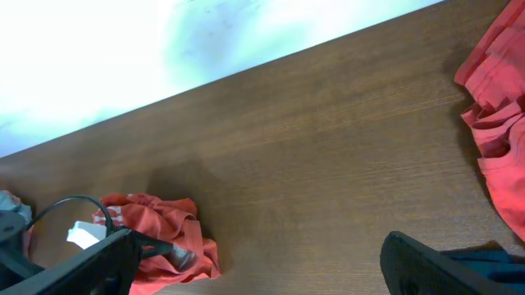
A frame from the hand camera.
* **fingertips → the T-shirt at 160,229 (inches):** 14.4
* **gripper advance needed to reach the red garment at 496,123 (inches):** 8.3
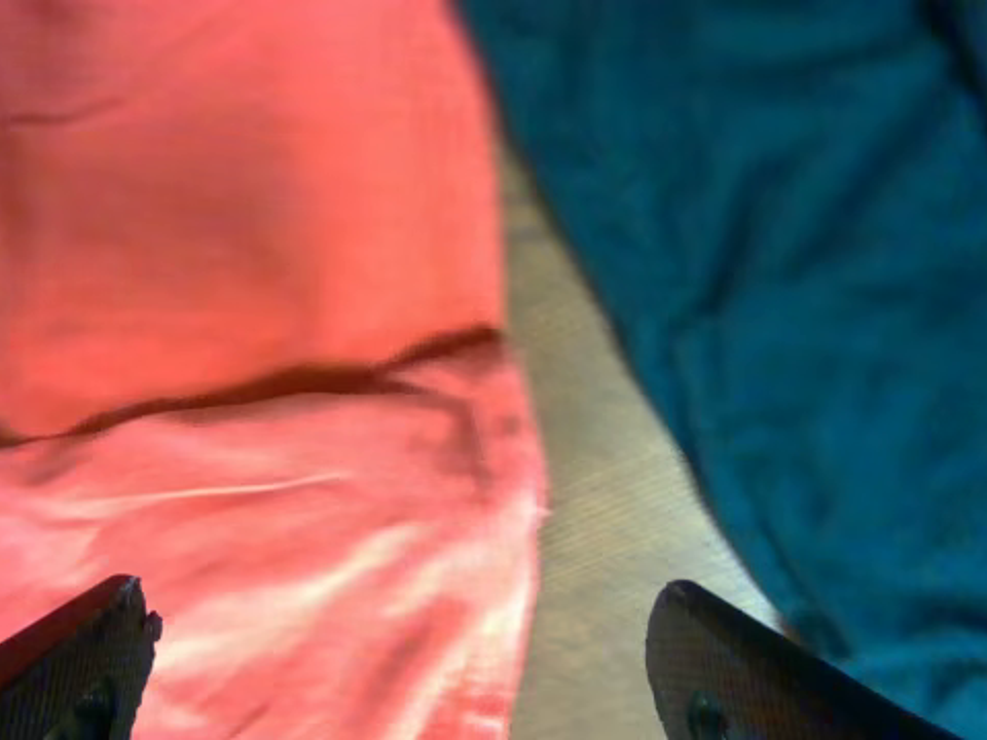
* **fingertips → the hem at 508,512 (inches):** 4.6
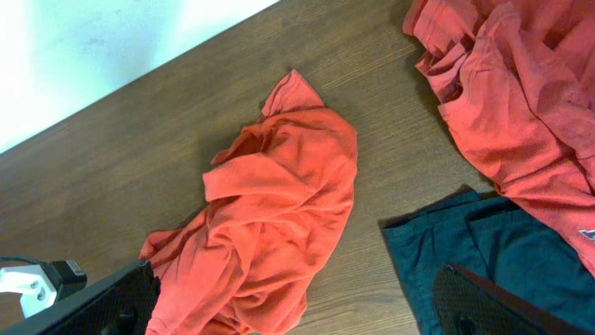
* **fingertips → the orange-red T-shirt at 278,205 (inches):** 9.5
